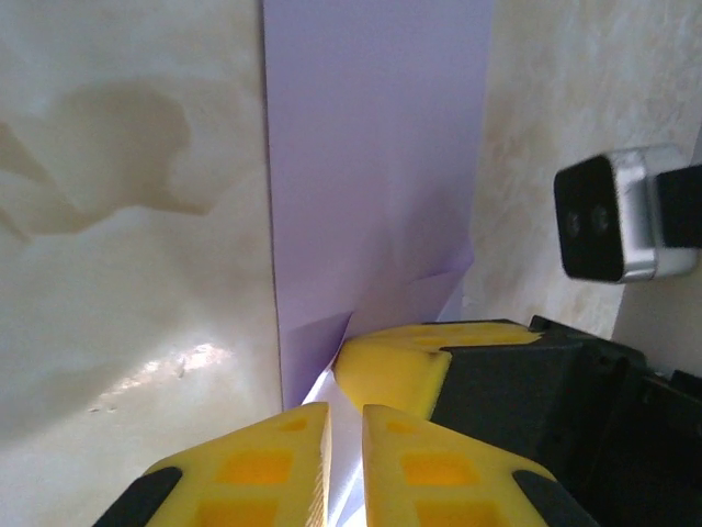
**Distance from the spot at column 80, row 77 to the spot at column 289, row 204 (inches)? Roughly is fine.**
Taking depth into account, the spot at column 289, row 204 and the spot at column 80, row 77 are 2 in apart.

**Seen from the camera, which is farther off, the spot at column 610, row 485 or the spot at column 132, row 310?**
For the spot at column 610, row 485 versus the spot at column 132, row 310, the deeper object is the spot at column 610, row 485.

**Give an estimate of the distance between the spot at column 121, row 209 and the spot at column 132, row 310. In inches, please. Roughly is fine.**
Between the spot at column 121, row 209 and the spot at column 132, row 310, the distance is 1 in.

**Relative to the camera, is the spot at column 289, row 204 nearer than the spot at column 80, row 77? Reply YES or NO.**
NO

